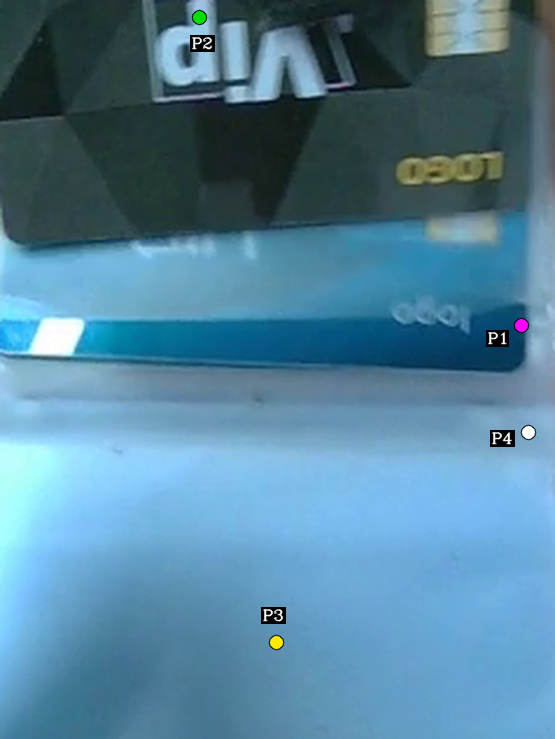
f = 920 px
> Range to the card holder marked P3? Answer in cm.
12.9 cm
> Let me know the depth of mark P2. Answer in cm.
14.3 cm
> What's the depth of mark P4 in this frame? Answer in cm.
14.0 cm
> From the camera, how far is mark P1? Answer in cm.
14.4 cm
